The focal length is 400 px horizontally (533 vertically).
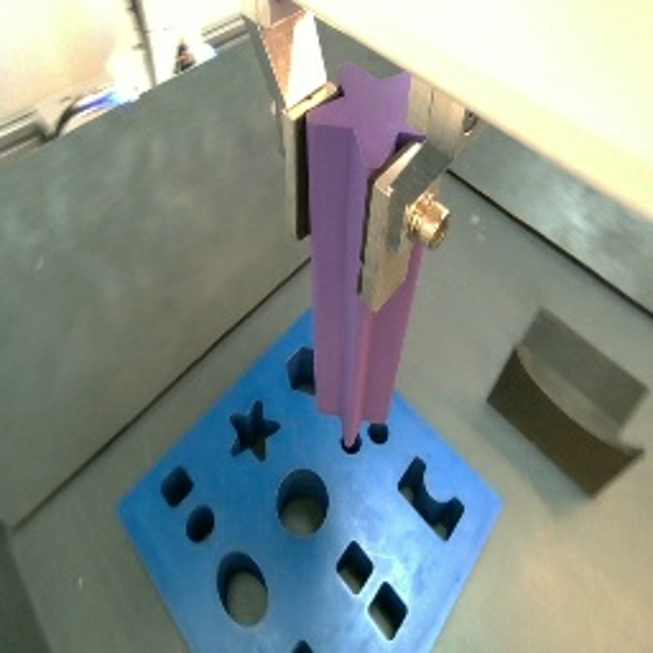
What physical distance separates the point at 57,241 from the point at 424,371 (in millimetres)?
389

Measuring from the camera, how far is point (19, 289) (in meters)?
0.356

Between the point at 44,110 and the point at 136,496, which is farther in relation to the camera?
the point at 44,110

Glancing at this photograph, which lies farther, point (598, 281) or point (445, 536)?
point (598, 281)

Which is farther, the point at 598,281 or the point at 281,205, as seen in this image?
the point at 598,281

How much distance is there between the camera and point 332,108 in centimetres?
13.5

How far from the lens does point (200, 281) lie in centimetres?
44.6

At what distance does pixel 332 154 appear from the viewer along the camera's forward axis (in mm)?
136

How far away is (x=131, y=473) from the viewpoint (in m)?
0.392

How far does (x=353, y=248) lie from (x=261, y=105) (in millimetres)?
387

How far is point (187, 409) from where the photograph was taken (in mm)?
427

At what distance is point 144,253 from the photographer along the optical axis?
0.412 metres

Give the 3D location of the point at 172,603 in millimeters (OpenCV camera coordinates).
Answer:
(-109, 152, 293)

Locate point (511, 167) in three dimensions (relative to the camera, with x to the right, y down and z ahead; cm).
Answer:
(31.4, -19.9, 64.8)

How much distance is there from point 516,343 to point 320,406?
339 mm

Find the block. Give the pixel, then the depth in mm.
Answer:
(462, 536), 322 mm

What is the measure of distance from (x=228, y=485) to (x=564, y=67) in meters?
0.323

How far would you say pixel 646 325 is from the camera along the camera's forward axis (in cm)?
50.1
